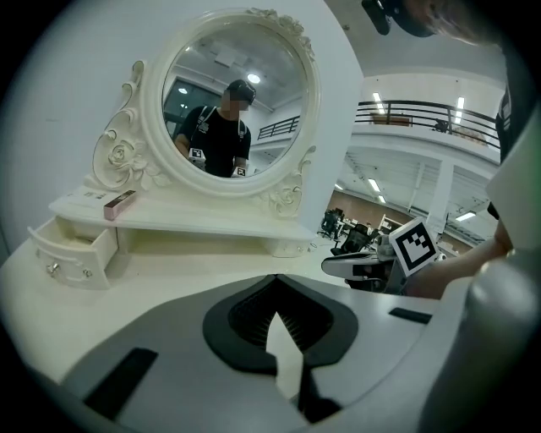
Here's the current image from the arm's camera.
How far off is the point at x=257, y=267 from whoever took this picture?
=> 0.328 metres
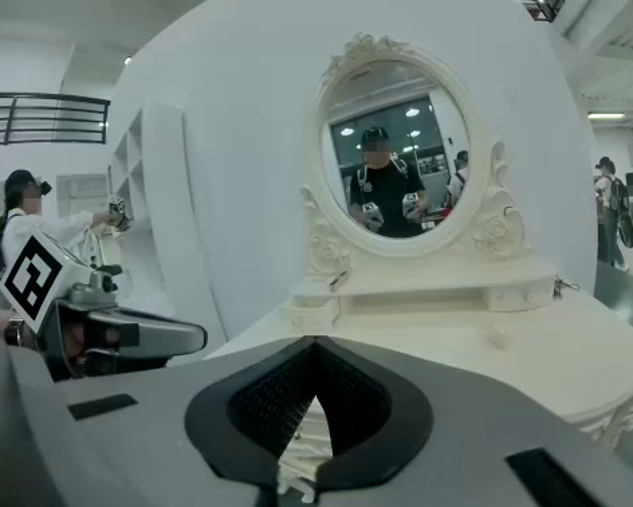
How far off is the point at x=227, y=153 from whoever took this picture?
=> 0.835 metres
